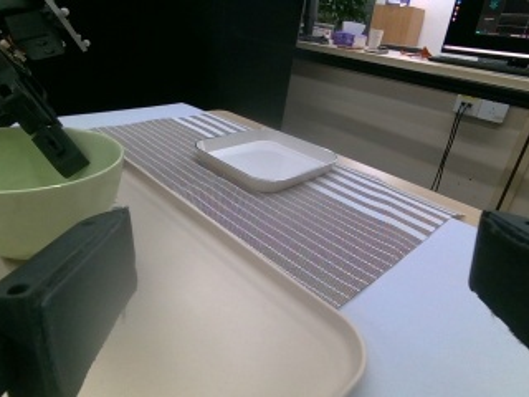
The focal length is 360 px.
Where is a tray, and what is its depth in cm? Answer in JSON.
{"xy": [262, 157], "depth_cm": 49.4}
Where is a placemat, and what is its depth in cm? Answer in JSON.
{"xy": [336, 227], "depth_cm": 35.0}
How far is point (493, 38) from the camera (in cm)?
155.3
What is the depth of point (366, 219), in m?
0.372
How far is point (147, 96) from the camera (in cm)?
104.3
